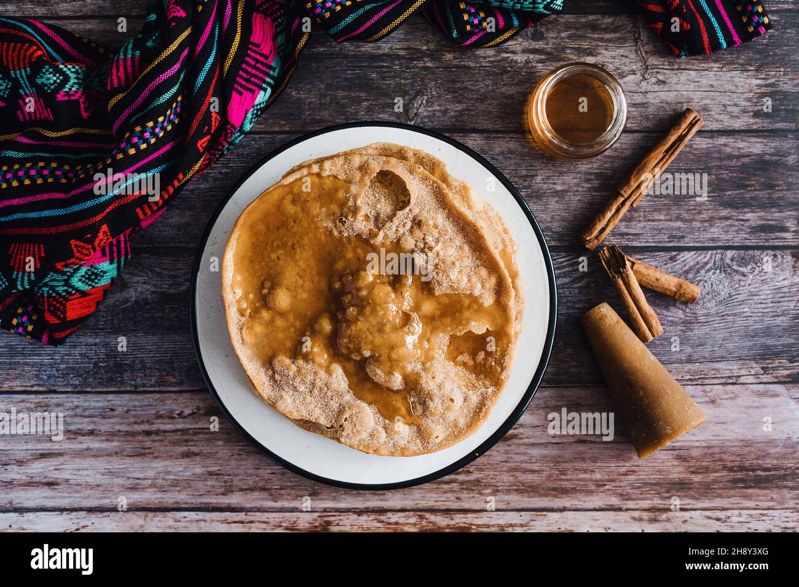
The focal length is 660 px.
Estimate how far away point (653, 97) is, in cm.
45.7
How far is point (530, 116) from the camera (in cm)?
44.6
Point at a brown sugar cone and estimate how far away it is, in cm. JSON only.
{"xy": [640, 384], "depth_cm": 43.0}
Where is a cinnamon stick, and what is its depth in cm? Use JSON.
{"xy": [641, 178], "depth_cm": 44.6}
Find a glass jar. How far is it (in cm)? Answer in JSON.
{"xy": [577, 111], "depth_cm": 43.7}
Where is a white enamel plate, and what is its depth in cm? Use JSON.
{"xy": [322, 448], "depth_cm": 41.6}
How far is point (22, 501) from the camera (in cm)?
45.7
